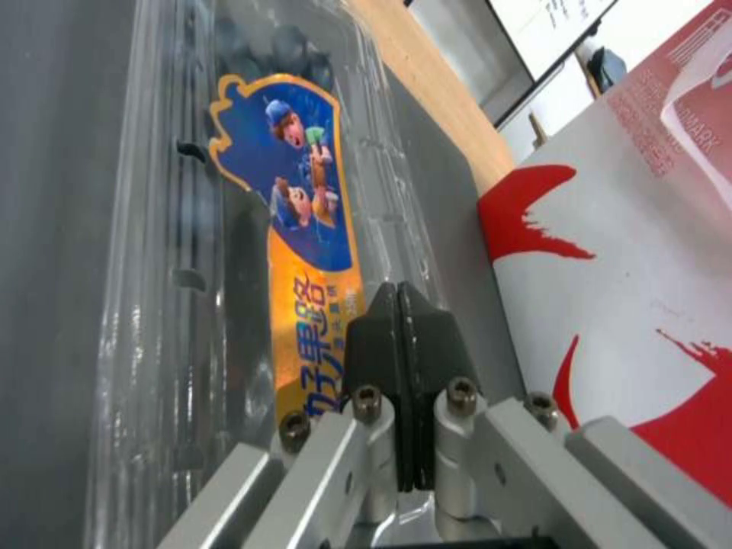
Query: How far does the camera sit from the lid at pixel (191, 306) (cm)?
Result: 12.2 centimetres
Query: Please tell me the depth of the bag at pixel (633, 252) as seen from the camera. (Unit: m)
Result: 0.247 metres
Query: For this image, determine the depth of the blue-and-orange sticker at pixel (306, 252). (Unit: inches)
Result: 5.2 inches
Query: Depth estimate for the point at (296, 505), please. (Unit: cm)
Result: 6.8 centimetres
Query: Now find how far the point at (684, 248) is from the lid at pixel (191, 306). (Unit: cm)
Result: 27.7 centimetres
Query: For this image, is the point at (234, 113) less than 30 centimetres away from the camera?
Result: yes
